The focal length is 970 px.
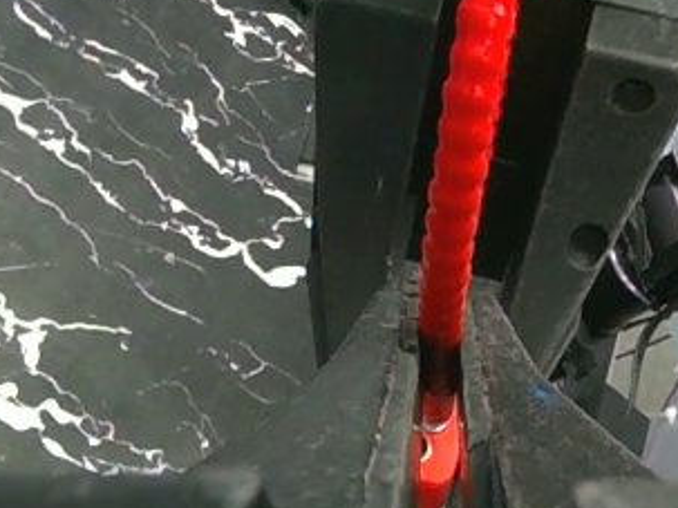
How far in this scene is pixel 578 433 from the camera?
3.45 inches

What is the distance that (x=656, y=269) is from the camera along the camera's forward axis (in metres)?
0.578

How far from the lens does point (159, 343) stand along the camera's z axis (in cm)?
50.0

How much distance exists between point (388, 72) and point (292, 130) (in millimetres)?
434

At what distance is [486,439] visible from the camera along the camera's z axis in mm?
87

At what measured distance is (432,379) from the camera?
123 mm

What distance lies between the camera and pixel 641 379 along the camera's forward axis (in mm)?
671

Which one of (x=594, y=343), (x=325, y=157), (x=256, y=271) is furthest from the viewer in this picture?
(x=594, y=343)

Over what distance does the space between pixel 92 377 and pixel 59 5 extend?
0.216 meters

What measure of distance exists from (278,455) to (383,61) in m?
0.103

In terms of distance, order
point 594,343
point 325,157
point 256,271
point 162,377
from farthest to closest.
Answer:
point 594,343, point 256,271, point 162,377, point 325,157

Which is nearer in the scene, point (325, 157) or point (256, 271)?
point (325, 157)

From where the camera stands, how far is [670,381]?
26.67 inches

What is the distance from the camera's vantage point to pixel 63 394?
465 mm

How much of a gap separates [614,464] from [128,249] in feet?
1.484

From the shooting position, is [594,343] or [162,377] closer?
[162,377]

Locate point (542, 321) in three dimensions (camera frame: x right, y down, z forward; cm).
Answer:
(4.1, 1.3, 19.4)

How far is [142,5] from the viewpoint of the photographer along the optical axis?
58.6cm

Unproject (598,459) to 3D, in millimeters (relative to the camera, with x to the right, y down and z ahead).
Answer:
(22, 17, 81)

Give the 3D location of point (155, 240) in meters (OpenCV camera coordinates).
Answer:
(-0.094, -0.008, 0.523)

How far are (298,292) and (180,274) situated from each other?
7.0 centimetres

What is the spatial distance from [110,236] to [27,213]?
0.041 metres
